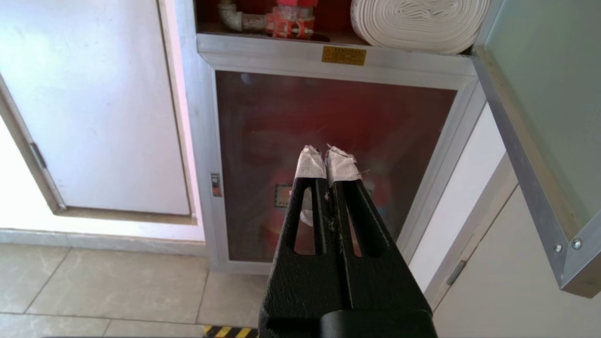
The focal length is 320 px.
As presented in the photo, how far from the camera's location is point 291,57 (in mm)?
669

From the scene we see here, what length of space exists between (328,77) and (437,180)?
42.1cm

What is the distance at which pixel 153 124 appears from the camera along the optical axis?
103.8cm

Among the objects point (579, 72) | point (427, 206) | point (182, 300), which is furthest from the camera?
point (182, 300)

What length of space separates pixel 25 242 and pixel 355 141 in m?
1.49

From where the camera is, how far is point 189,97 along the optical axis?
2.421ft

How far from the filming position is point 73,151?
111.5 centimetres

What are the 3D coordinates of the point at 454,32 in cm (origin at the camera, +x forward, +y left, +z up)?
(65.7, -32.1, 28.5)

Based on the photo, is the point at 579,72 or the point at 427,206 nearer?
the point at 579,72

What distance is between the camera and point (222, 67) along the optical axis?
68.7cm

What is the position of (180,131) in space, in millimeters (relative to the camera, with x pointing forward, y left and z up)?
(1051, 401, 126)

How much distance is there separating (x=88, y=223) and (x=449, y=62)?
142.8 centimetres

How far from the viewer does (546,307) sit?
577 millimetres

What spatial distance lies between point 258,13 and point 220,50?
0.451 ft

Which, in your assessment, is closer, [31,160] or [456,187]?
[456,187]

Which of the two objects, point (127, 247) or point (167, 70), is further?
point (127, 247)

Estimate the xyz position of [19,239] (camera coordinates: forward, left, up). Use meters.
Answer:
(1.336, 1.210, -0.305)

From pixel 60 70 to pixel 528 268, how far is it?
1310 millimetres

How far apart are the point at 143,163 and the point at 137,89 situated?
0.965ft

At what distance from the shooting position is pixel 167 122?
1.03 meters

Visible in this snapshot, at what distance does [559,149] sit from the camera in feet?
1.03

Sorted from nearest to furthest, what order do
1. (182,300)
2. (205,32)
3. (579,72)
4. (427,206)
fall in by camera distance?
(579,72), (205,32), (427,206), (182,300)

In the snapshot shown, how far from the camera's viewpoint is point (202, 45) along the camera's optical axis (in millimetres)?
663
